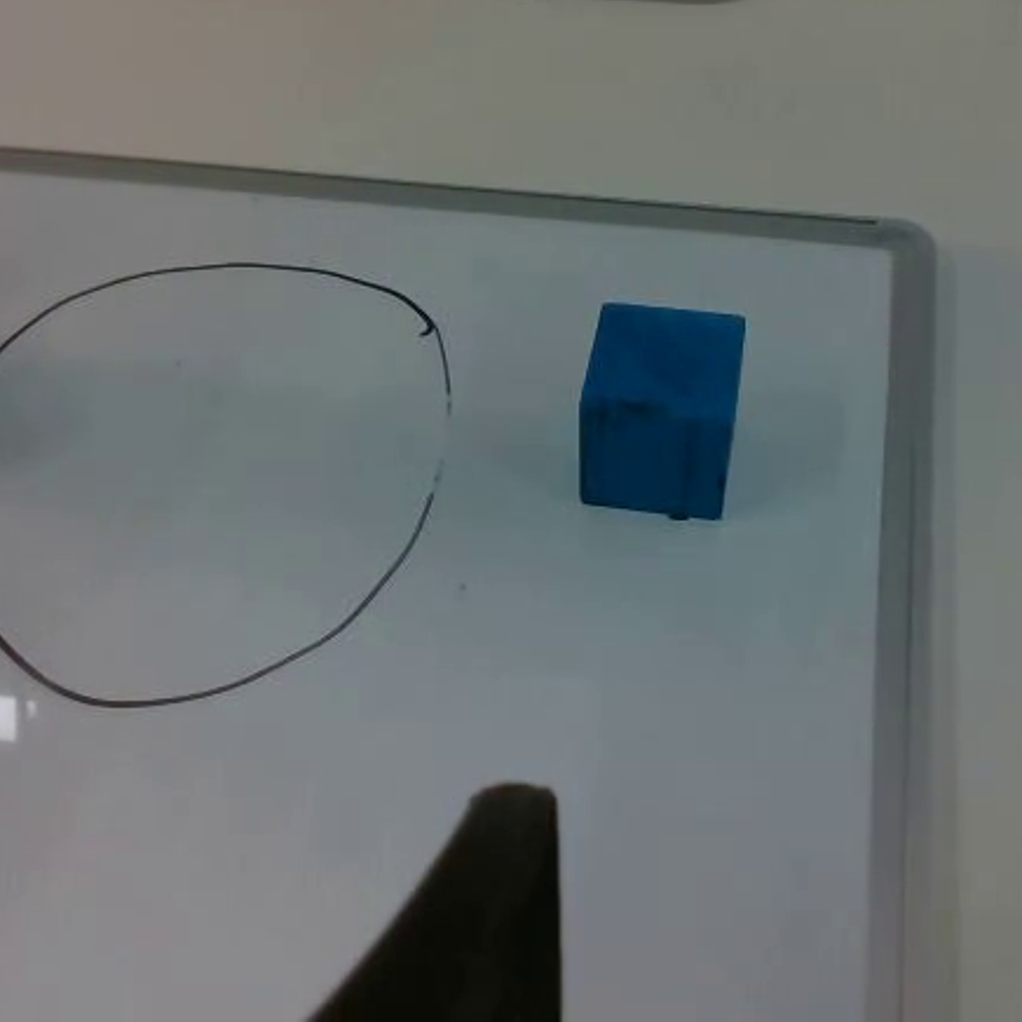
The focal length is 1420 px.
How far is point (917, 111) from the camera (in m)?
0.65
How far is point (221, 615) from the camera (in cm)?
46.4
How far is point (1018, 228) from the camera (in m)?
0.60
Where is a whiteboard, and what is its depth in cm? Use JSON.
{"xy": [202, 859], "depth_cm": 40.8}
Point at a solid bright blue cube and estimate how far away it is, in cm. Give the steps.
Pixel: (664, 366)
Endpoints: (647, 509), (669, 311)
Span in pixels = sqrt((669 - 647)**2 + (509 - 311)**2) = 199 px
Actual span ~ 6.7 cm
Distance from the camera = focal length * actual span / span in pixels = 1420 * 6.7 / 199 = 47.8 cm
